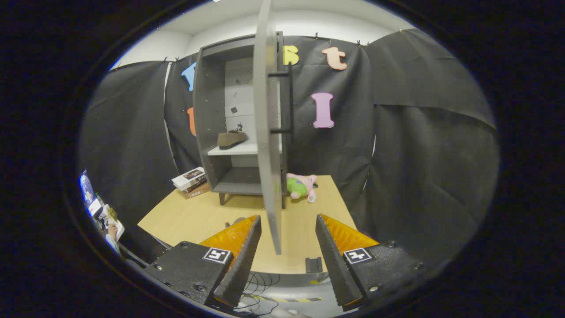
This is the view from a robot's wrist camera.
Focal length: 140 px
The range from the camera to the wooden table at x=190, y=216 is 59.6 centimeters.
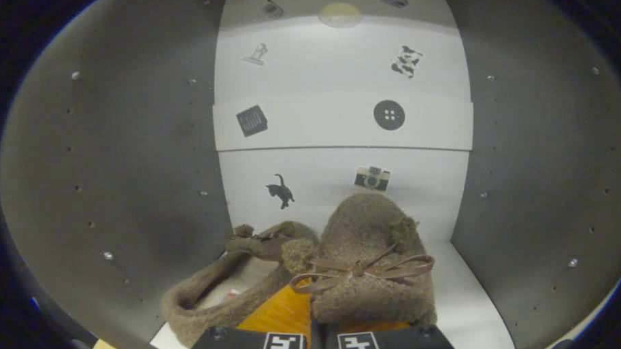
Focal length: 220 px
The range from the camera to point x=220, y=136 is 28.6 centimeters.
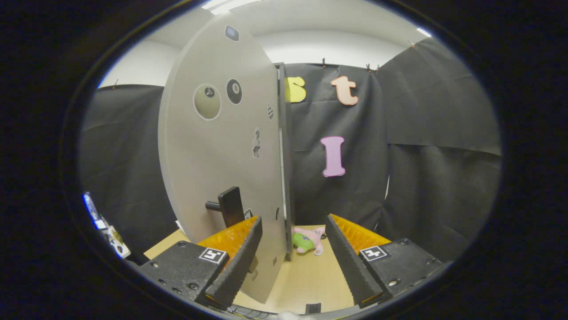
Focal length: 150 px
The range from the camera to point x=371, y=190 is 99.8 centimeters.
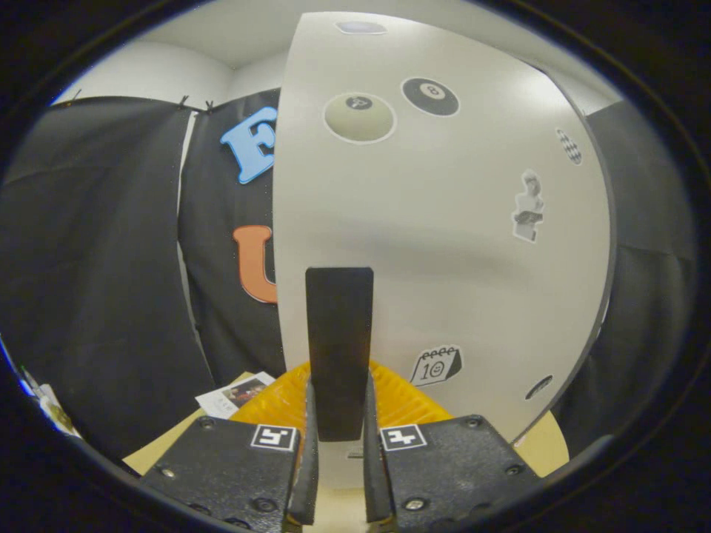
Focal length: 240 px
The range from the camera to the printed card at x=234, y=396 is 51.5 centimeters.
